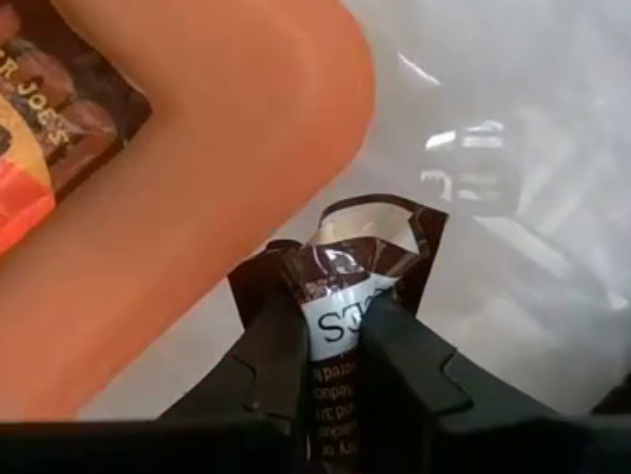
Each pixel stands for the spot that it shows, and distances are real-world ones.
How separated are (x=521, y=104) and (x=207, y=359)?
0.13 meters

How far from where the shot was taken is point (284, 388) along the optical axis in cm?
6.6

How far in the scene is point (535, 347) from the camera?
189mm

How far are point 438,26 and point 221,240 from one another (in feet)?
0.31

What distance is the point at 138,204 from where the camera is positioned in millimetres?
178

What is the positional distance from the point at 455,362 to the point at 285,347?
2.2 cm

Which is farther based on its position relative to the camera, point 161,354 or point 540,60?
point 161,354

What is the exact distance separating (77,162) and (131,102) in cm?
2.7

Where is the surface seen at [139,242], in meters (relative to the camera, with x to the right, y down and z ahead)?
(-0.059, 0.002, 0.182)

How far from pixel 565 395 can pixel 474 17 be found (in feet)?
0.42

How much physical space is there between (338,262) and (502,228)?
0.10 metres

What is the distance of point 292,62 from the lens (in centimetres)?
16.3

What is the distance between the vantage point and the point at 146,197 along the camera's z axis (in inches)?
6.99

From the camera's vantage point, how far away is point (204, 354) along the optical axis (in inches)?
7.75

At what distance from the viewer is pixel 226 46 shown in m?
0.16

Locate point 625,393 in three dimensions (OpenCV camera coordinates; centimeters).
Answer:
(9.8, 5.0, 18.5)

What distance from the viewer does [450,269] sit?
182 mm

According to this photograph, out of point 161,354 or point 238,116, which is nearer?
point 238,116

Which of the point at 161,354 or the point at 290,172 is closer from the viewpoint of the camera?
the point at 290,172

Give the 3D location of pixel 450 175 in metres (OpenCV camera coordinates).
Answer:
(0.041, -0.019, 0.173)

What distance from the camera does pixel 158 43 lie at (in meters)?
0.16
